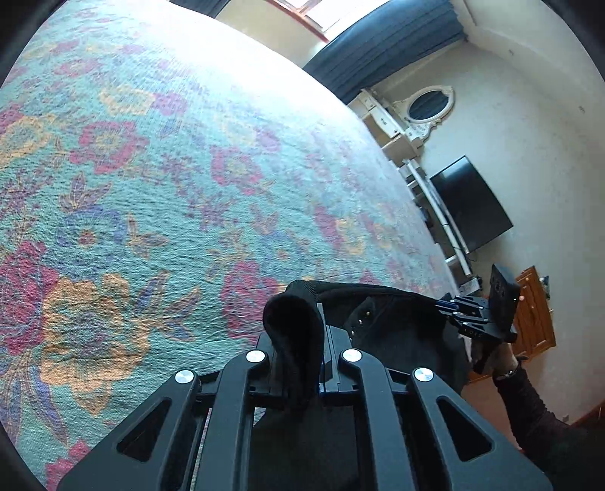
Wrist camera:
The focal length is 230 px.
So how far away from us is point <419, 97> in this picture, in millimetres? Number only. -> 2279
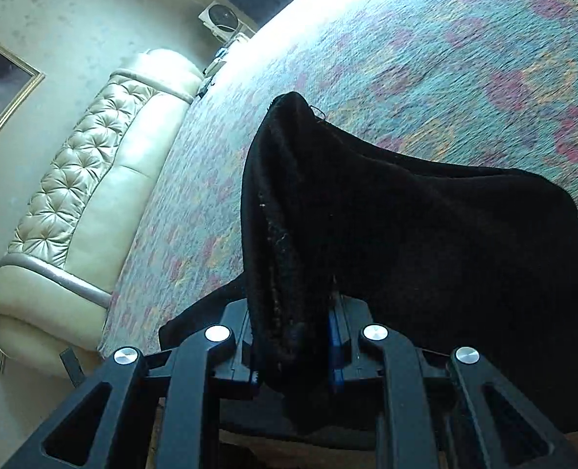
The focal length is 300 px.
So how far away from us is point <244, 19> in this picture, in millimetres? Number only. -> 2449
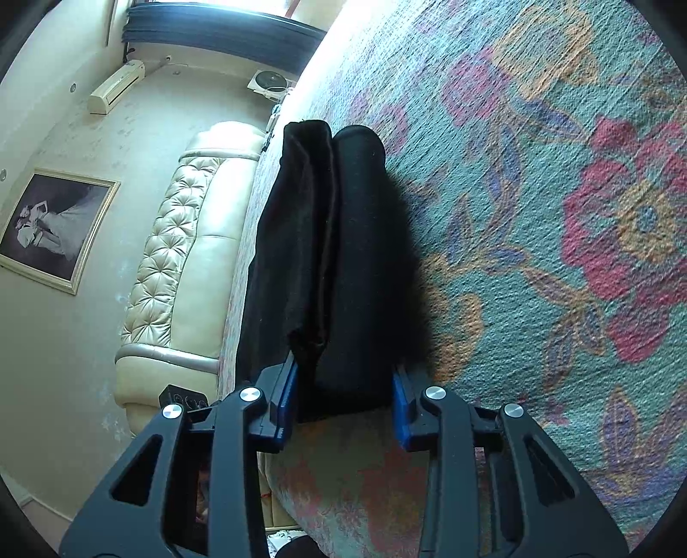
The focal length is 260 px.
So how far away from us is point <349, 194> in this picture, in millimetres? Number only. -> 125
